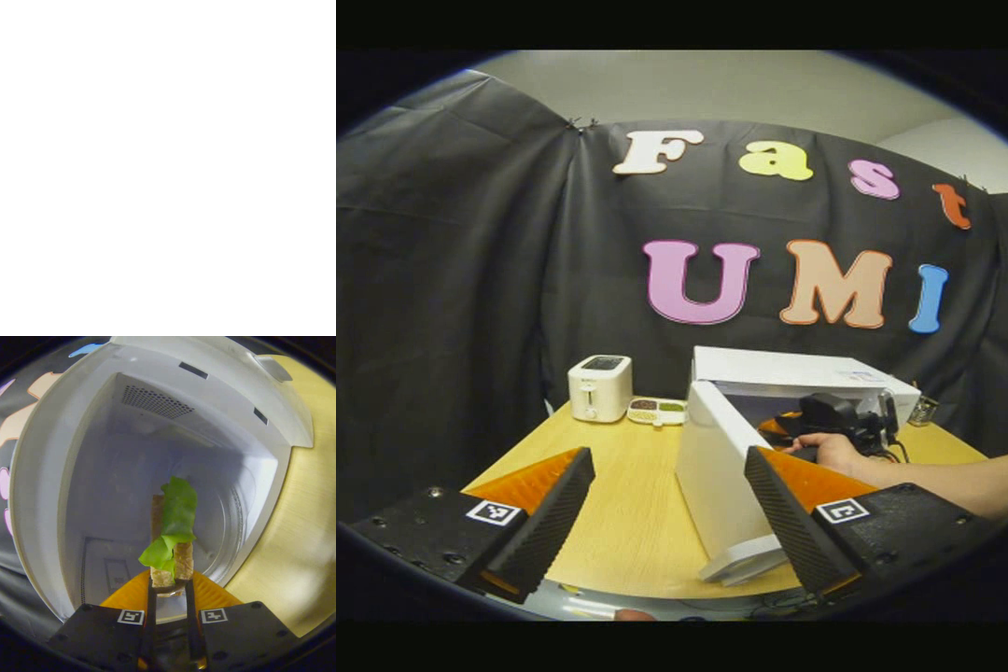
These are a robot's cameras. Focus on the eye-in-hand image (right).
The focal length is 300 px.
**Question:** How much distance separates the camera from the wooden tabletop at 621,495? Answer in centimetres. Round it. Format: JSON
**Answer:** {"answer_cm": 44}

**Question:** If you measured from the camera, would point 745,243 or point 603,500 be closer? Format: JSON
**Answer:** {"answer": "point 603,500"}

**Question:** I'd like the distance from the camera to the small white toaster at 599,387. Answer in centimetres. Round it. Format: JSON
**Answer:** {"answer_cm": 64}

